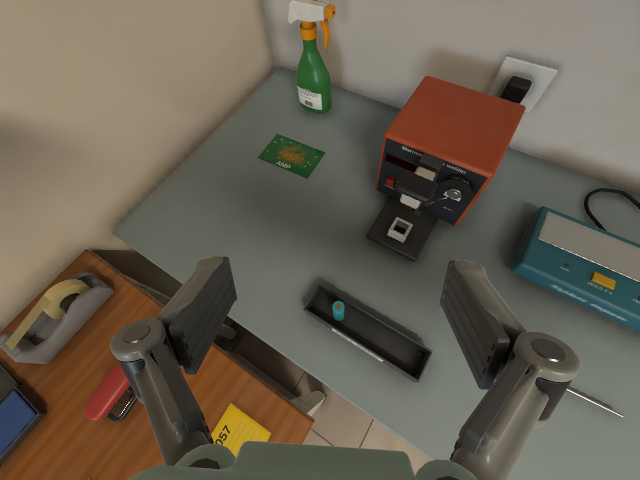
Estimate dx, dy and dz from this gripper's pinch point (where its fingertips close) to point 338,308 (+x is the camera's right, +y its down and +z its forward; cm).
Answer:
(2.0, 8.3, 29.4)

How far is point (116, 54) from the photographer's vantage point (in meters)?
0.478

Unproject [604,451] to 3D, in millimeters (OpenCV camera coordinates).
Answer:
(381, 283, 390)

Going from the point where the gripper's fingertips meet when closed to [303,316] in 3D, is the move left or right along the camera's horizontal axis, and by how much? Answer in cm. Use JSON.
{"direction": "left", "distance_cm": 3.5}

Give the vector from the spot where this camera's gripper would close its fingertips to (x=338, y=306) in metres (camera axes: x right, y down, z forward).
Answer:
(0.020, 0.080, 0.295)

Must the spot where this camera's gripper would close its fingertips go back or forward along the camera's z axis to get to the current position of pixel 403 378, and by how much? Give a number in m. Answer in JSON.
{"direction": "forward", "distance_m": 0.309}

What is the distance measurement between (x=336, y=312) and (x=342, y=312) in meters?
0.012

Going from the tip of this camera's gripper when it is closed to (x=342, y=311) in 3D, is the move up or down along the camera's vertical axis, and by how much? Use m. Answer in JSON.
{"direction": "down", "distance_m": 0.087}

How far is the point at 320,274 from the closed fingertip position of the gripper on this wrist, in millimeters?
394

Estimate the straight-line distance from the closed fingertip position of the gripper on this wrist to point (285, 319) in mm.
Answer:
384

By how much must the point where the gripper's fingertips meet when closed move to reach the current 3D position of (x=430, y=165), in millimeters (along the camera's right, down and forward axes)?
(154, -127, 290)

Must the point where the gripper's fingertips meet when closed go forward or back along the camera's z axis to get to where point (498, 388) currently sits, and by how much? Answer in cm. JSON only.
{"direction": "back", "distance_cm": 6.2}

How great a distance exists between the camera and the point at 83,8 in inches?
16.46

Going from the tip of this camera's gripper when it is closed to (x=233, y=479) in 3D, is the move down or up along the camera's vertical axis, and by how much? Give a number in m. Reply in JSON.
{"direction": "down", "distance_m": 0.021}

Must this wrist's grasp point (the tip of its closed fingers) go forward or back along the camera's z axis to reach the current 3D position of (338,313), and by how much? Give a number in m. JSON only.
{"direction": "forward", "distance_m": 0.298}

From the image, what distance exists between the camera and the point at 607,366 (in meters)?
0.433

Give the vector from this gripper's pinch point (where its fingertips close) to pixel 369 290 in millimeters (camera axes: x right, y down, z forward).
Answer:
(79, 70, 372)

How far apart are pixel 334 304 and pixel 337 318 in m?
0.047

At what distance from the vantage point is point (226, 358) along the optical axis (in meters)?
0.474
